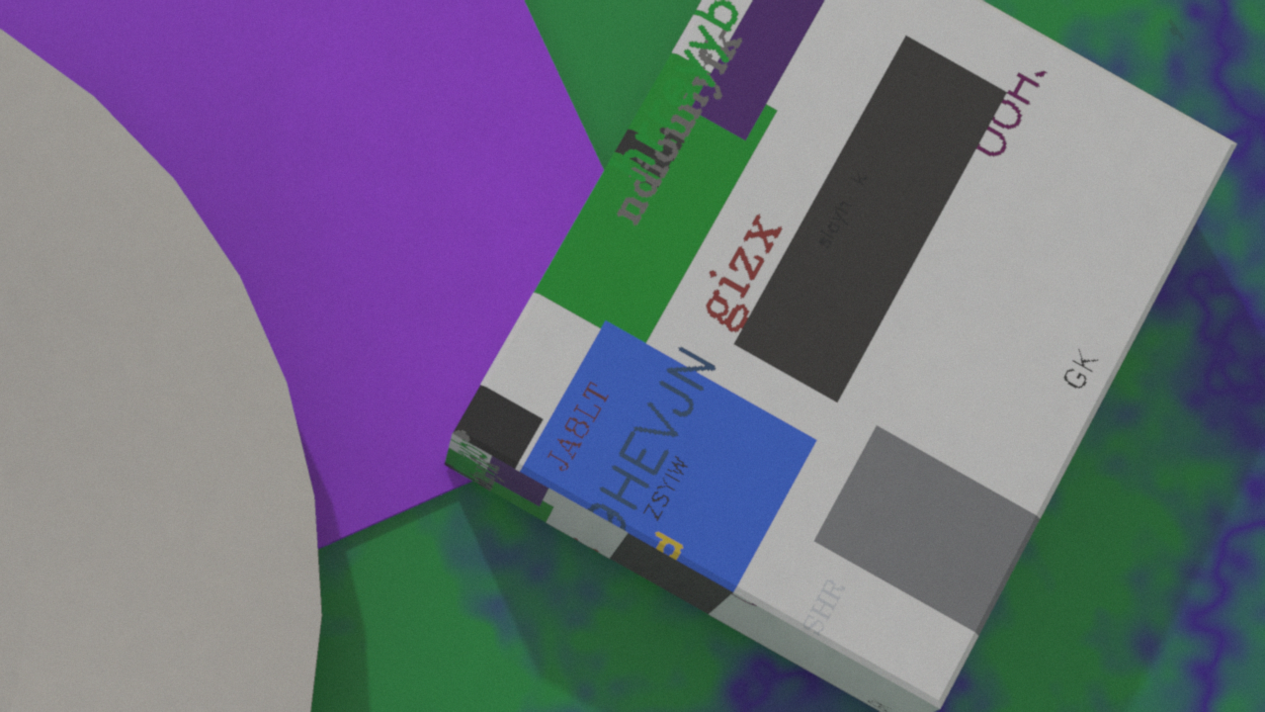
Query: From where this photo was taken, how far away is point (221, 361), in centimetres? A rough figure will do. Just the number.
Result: 43
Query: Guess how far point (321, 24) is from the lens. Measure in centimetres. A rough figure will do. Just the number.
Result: 45
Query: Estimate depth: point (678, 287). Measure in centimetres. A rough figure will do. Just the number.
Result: 42
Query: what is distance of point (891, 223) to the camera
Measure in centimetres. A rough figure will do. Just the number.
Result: 43
